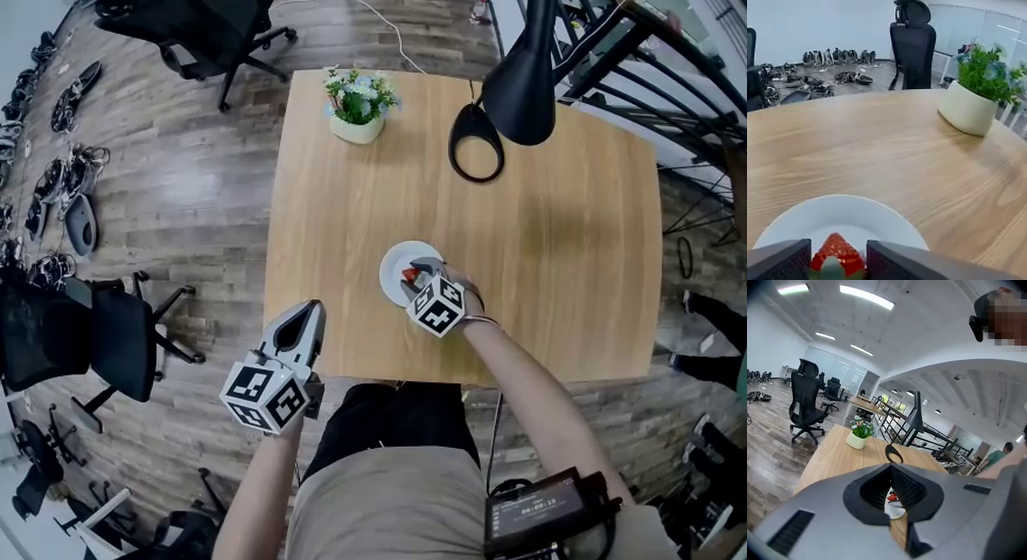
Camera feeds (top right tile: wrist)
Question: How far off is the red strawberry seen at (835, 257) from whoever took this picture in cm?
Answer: About 8.1 cm.

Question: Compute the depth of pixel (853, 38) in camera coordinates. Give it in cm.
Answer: The camera is 456.9 cm from pixel (853, 38).

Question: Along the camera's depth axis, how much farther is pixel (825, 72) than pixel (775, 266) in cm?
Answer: Roughly 361.7 cm.

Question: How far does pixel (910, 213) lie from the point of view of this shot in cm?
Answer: The camera is 16.1 cm from pixel (910, 213).

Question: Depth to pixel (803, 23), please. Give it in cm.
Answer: Pixel (803, 23) sits about 354.4 cm away.

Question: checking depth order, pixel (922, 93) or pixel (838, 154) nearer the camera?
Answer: Pixel (838, 154).

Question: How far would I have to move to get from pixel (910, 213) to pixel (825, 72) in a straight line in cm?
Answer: Just about 419.2 cm.

